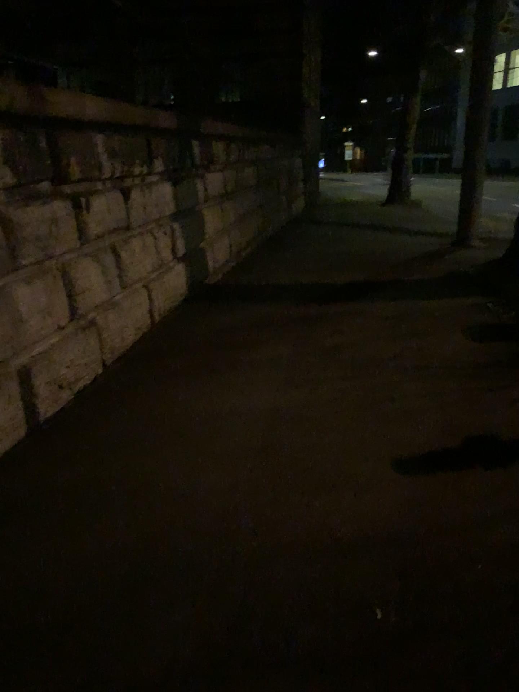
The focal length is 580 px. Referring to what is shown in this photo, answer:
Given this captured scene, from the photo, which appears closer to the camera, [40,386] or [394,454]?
[394,454]

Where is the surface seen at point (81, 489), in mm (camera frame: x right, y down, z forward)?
(-860, 732, 2795)

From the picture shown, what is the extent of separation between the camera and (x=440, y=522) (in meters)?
2.50

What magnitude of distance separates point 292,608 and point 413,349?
319 cm

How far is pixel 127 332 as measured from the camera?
4.93 meters

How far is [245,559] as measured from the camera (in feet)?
7.46

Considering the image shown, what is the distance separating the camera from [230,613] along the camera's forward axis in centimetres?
200

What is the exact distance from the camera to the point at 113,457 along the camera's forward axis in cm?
312

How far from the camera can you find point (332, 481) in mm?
2848

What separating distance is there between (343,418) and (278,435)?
458 mm

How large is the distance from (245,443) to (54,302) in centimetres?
157

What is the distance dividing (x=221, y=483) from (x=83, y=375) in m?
1.71

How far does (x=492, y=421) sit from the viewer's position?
3467 millimetres

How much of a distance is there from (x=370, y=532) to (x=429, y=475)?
0.60 m

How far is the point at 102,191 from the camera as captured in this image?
14.9 feet

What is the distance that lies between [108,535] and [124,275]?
2.90 meters

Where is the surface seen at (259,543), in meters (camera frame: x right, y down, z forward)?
(0.00, 0.85, 2.38)

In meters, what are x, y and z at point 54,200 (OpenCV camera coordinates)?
(-1.34, -0.91, 3.77)

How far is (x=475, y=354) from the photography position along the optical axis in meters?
4.70

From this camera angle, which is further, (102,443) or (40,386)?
(40,386)
